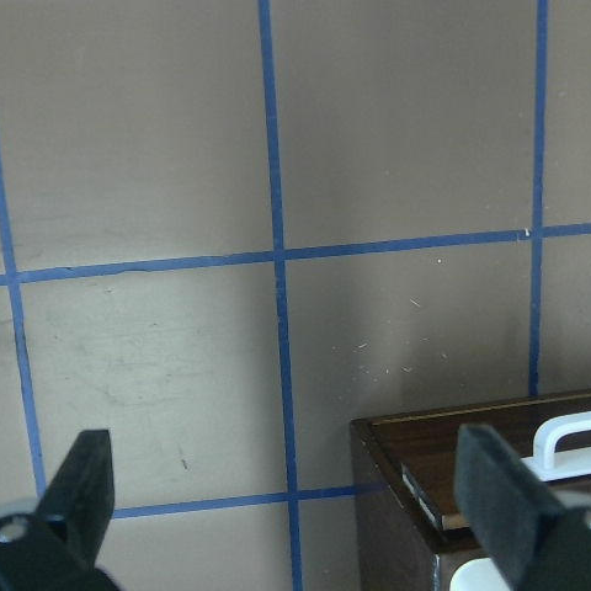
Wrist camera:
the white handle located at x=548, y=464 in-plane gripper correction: Right 195 mm, down 127 mm.
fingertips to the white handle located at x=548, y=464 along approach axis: 221 mm.
